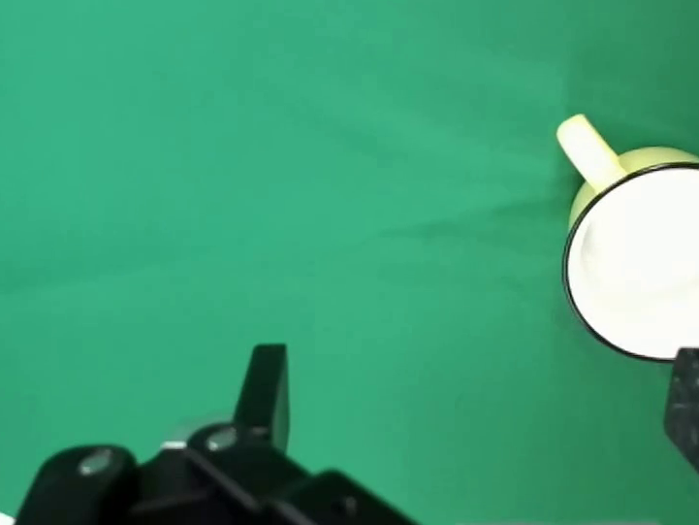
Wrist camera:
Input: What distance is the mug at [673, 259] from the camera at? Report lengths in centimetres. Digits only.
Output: 38.6
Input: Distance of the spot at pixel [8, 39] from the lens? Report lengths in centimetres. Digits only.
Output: 46.8
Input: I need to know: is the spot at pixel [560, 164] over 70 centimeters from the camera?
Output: no
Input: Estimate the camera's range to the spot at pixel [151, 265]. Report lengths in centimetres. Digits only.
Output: 49.2
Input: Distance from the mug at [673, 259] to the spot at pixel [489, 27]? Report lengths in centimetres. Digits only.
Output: 16.0
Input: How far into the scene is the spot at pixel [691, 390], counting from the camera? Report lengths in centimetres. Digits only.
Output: 15.0
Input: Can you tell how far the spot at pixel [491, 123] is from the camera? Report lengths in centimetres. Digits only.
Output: 40.4
